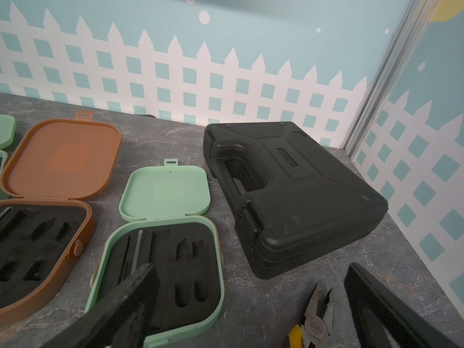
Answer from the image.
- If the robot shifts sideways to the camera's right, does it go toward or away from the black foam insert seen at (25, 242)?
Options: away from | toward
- away from
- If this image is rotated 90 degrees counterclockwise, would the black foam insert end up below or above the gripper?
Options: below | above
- below
